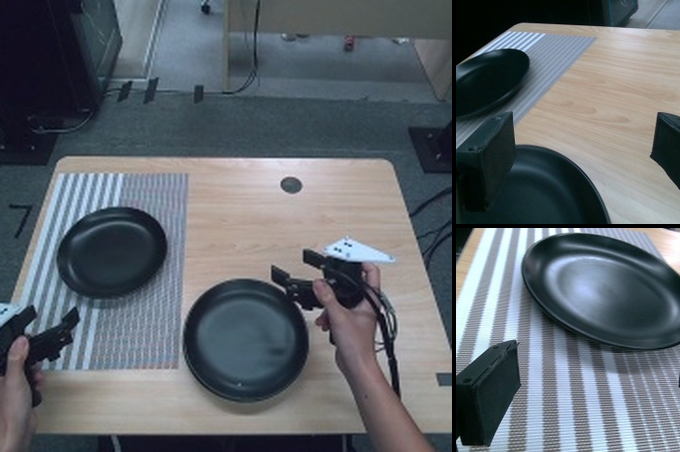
**What's the z-distance of the mat plate @ (x=608, y=288) from the camera?**
About 10.3 inches

**The spot at (x=657, y=347) is how far from the camera?**
About 6.8 inches

**How far does the camera sit from the spot at (x=597, y=330)?**
About 8.0 inches

**Work out how far the spot at (x=572, y=351) is from the camera's viewpoint.**
About 7.4 inches

**distance camera the spot at (x=615, y=344)**
About 6.6 inches

**What is the direct line distance between the spot at (x=649, y=340) and the mat plate @ (x=608, y=288)?**
About 3.9 inches

**Depth reading at the spot at (x=456, y=424)?**
About 2.6 inches

**how far is the spot at (x=597, y=330) from the spot at (x=459, y=253) in real life**
About 54.7 inches

